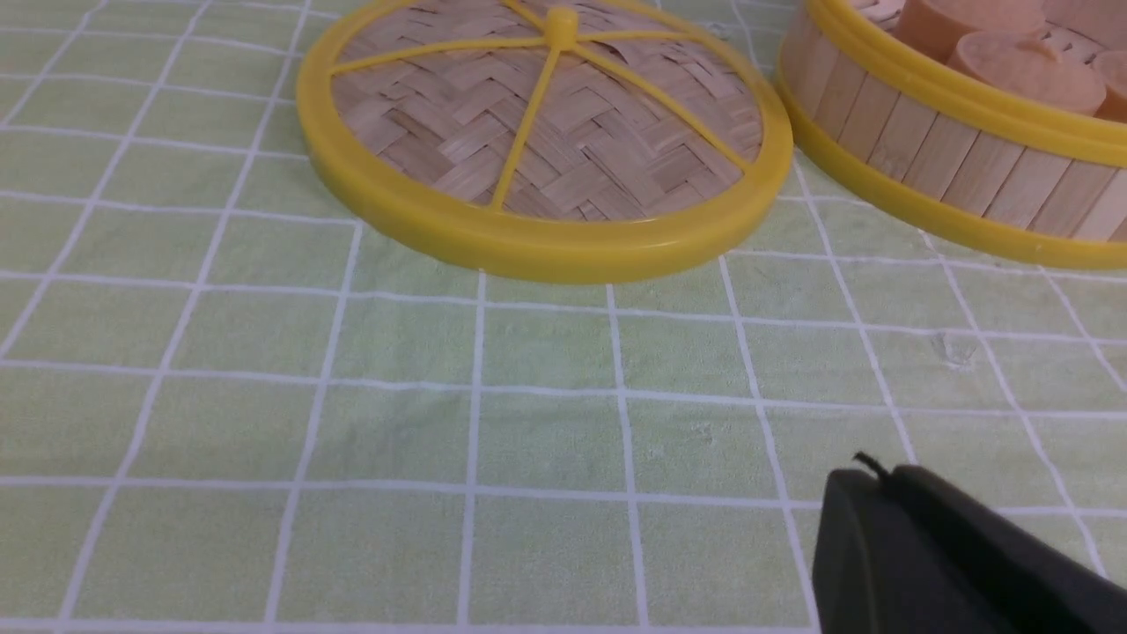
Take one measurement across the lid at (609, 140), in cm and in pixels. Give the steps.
Real size ≈ 20.8 cm
Edges: (309, 140), (790, 140)
Size in the image = 790 − 309 = 481 px
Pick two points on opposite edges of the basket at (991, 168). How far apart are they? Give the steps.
Real size ≈ 6.5 cm
Edges: (915, 225), (990, 87)
Size in the image = √((990 − 915)² + (225 − 87)²) = 157 px
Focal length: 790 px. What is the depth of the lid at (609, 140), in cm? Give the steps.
Distance = focal length × real size ÷ size in the image = 790 × 20.8 ÷ 481 = 34.2 cm
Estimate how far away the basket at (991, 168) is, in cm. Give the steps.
Distance = focal length × real size ÷ size in the image = 790 × 6.5 ÷ 157 = 32.7 cm
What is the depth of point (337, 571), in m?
0.208
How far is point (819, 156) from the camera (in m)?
0.377
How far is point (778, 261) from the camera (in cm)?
32.5
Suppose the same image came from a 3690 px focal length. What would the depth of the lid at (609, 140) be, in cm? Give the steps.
Distance = focal length × real size ÷ size in the image = 3690 × 20.8 ÷ 481 = 159.6 cm
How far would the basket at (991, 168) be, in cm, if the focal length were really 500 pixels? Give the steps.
Distance = focal length × real size ÷ size in the image = 500 × 6.5 ÷ 157 = 20.7 cm
